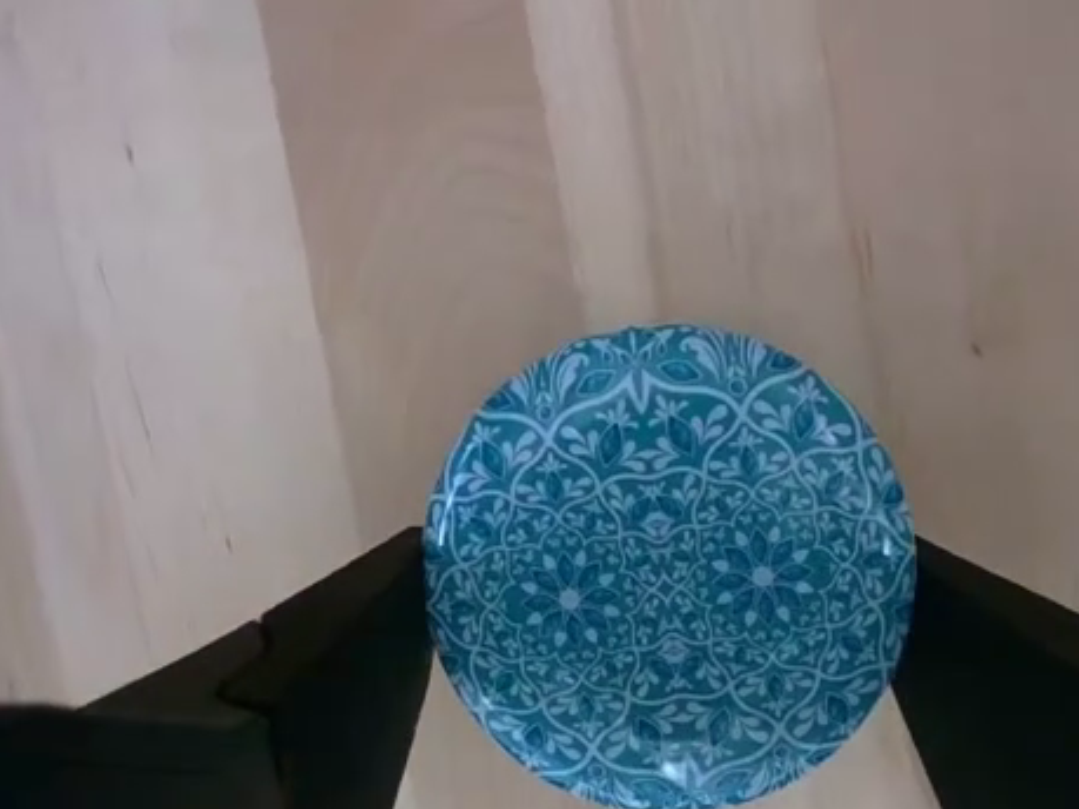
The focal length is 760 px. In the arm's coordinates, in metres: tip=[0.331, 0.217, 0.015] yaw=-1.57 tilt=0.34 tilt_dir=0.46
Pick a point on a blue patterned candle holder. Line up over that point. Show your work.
Blue patterned candle holder: at (673, 537)
Where the gripper would land: (652, 564)
Offset right in the image ≈ 0.003 m
Offset up in the image ≈ 0.007 m
Image right, in the arm's axes = (cos(yaw), sin(yaw)) = (cos(-1.57), sin(-1.57)) = (0.001, -1.000)
Image up, in the arm's axes = (-sin(yaw), cos(yaw)) = (1.000, 0.001)
Move = offset right · image right + offset up · image up = 0.003 · (0.001, -1.000) + 0.007 · (1.000, 0.001) = (0.007, -0.003) m
New position = tip + move = (0.331, 0.217) + (0.007, -0.003) = (0.338, 0.214) m
Length of the move = √(0.007² + (-0.003)²) = 0.008 m
Lined up already (within 0.02 m)? 0.008 < 0.02, so yes
